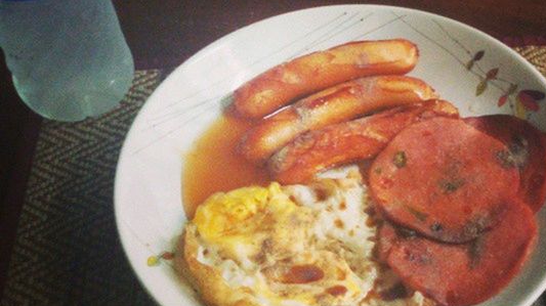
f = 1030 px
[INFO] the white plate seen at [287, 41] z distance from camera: 22.3 inches
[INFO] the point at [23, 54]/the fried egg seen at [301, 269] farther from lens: the point at [23, 54]
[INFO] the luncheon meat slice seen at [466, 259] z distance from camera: 18.8 inches
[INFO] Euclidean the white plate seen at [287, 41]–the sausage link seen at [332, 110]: 2.2 inches
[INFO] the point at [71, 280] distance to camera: 20.1 inches
